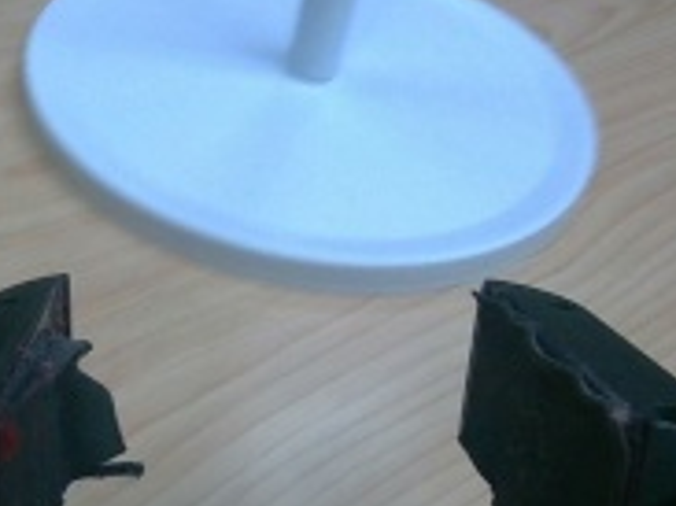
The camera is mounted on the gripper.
Prompt: Tell me the distance between the camera and the point at (441,90). (Unit: m)
Response: 0.321

Prompt: From where this photo was taken, how far away is the point at (278,356), in m?
Response: 0.222

Prompt: Quick one: depth of the point at (541,241), in m?
Response: 0.276

